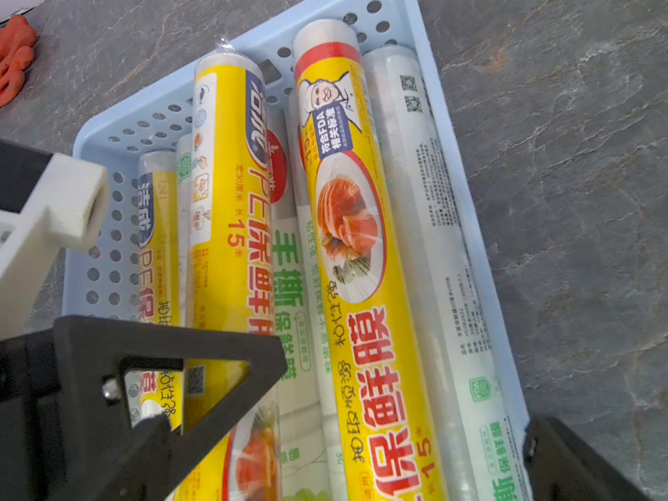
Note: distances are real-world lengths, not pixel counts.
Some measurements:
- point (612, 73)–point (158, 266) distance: 31 centimetres
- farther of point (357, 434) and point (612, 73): point (612, 73)
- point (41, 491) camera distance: 11 centimetres
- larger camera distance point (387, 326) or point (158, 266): point (158, 266)
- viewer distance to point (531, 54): 24 centimetres
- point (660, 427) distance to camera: 18 centimetres
